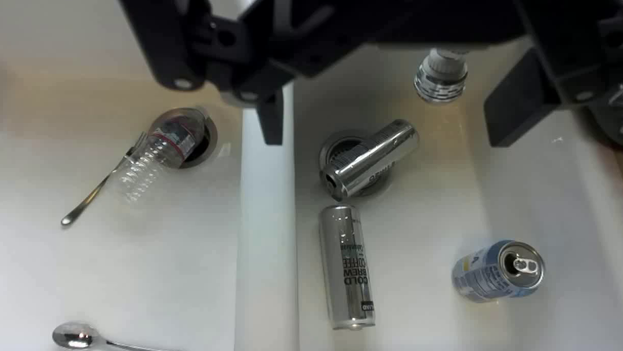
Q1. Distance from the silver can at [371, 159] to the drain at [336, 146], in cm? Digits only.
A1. 5.0

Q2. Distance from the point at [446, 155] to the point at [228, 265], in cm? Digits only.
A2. 23.1

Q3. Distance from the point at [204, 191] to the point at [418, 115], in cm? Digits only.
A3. 22.4

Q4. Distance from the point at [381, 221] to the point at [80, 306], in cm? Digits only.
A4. 25.7

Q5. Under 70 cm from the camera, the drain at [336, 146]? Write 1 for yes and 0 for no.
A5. 1

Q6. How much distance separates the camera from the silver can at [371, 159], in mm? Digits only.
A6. 320

